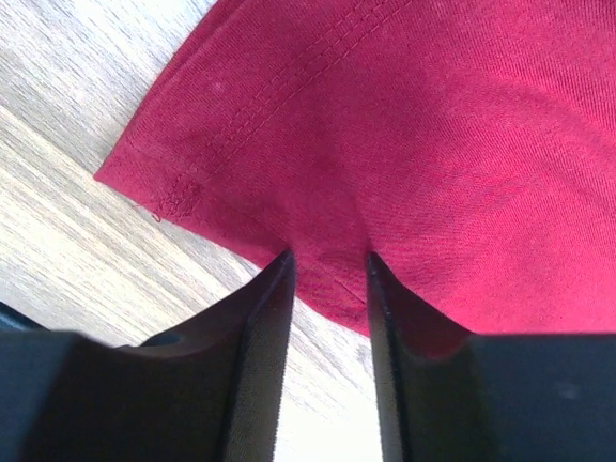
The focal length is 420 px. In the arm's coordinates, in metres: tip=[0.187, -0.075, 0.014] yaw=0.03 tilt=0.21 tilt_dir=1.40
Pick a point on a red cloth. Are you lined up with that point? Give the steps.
Red cloth: pixel (464, 113)
Where the gripper would land: (327, 258)
Error right in the image ≈ 0.041 m
Error up in the image ≈ 0.055 m
Image right, in the arm's axes = (cos(yaw), sin(yaw)) = (cos(0.03), sin(0.03)) = (1.000, 0.030)
Image up, in the arm's axes = (-sin(yaw), cos(yaw)) = (-0.030, 1.000)
Move = error right × image right + error up × image up = 0.041 × (1.000, 0.030) + 0.055 × (-0.030, 1.000) = (0.039, 0.056) m
New position = tip + move = (0.187, -0.075) + (0.039, 0.056) = (0.226, -0.019) m
Length of the move = √(0.039² + 0.056²) = 0.068 m
Lined up (within 0.02 m)? 0.068 ≥ 0.02, so no
